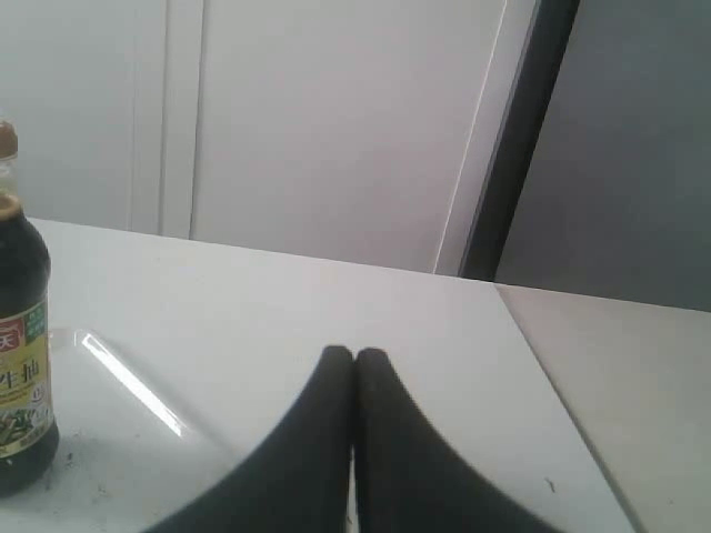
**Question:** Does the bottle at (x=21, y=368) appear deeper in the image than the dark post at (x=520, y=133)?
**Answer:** no

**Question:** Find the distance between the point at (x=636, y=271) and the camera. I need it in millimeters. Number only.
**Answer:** 1078

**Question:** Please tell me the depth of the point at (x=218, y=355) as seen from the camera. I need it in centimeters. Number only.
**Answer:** 51.6

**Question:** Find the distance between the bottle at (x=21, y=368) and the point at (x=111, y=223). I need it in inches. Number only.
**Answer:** 36.8

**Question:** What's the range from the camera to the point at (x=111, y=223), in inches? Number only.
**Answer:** 46.6

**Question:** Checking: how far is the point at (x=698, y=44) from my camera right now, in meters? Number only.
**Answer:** 0.924

